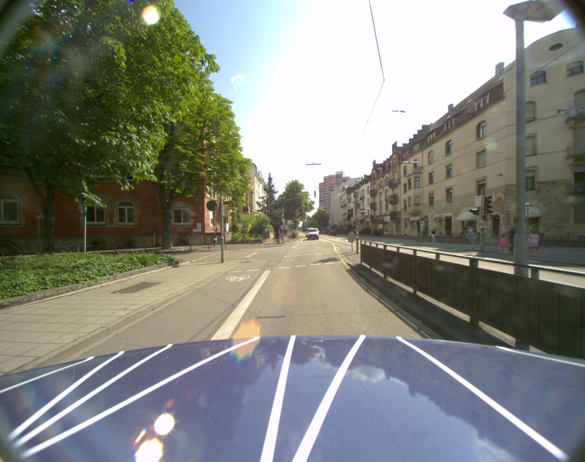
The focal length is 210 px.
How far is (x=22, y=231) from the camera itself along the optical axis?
14484mm

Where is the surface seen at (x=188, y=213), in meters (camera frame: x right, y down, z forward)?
(-11.04, -2.08, 21.52)

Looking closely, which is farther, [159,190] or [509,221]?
[509,221]

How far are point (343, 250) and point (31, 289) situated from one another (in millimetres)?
15304

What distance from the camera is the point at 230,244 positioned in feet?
74.8

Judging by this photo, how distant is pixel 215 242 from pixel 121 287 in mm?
12902

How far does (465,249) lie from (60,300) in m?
20.9

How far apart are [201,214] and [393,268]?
20.7 meters

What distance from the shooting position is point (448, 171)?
98.4ft

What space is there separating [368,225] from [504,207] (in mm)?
41110

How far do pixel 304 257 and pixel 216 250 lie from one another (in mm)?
8734

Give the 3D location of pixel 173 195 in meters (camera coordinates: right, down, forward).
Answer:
(-10.82, -3.37, 18.45)

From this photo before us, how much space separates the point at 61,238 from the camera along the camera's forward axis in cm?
1585

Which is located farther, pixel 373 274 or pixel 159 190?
pixel 159 190

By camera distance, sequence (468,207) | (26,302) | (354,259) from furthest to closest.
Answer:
(468,207)
(354,259)
(26,302)

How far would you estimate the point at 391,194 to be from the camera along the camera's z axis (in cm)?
4683

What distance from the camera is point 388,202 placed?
1904 inches

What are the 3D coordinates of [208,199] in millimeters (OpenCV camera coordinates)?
(-9390, -3740, 22577)

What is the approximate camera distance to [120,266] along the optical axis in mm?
7190

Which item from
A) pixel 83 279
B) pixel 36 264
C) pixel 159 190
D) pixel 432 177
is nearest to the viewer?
pixel 83 279

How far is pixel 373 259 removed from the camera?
6.73 m

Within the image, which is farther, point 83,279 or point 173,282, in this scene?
point 173,282

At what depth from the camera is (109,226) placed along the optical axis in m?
17.7
